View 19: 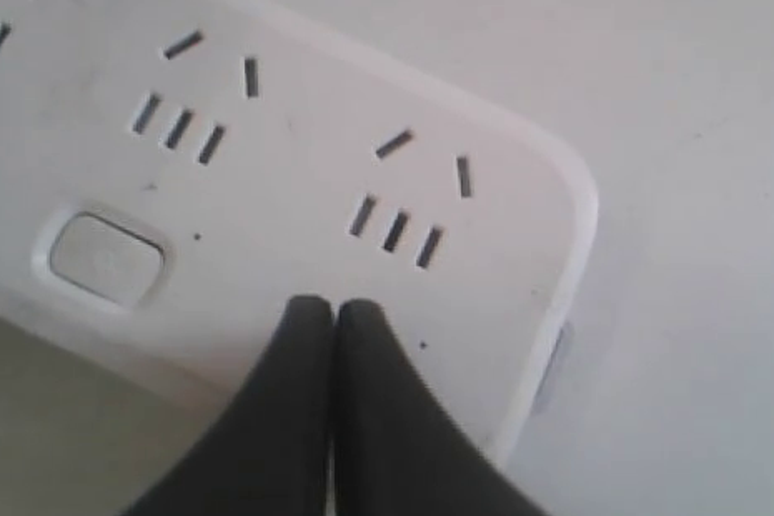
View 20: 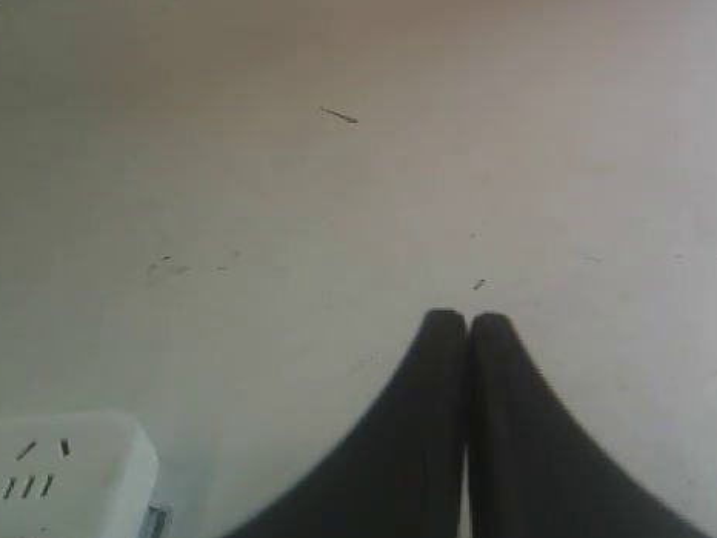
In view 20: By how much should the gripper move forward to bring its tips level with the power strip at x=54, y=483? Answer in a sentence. Along the tool axis, the power strip at x=54, y=483 sits beyond the tool tip by 3.8 inches.
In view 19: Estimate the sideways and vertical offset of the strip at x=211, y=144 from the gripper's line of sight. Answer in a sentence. Lining up the fingers on the strip at x=211, y=144 means moving them 0.8 inches to the left and 1.1 inches up.
